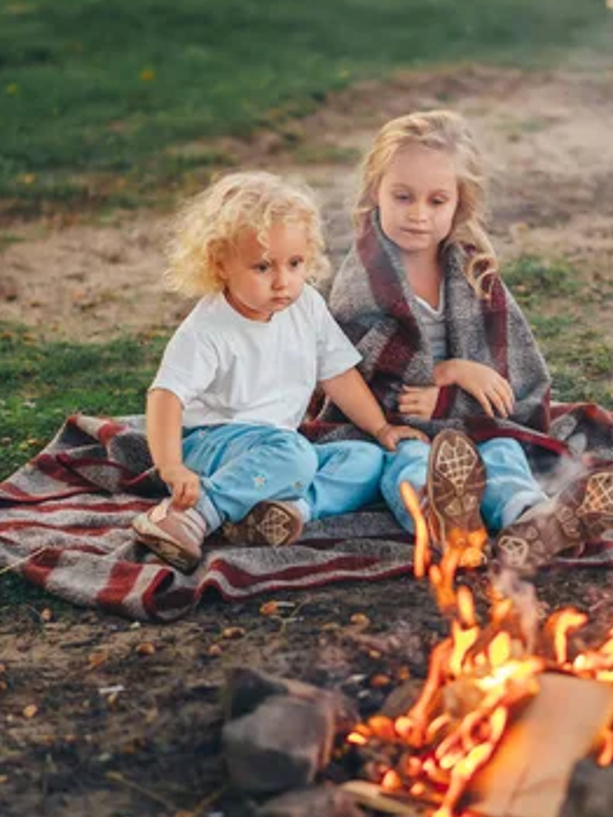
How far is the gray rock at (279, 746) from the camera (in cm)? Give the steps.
Edges: (222, 746), (332, 746)
Real size ≈ 22.1 cm
Size in the image = 332 - 222 = 110 px
Focal length ≈ 1780 px
Distance from the camera = focal length · real size / size in the image = 1780 · 22.1 / 110 = 357.6 cm
